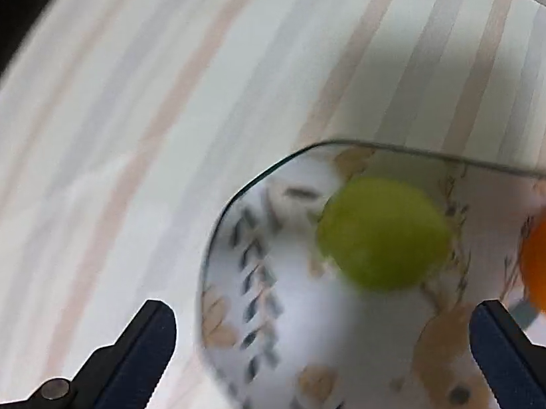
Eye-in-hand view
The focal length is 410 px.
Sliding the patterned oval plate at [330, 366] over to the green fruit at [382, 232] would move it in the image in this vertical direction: up.
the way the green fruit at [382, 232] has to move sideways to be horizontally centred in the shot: left.
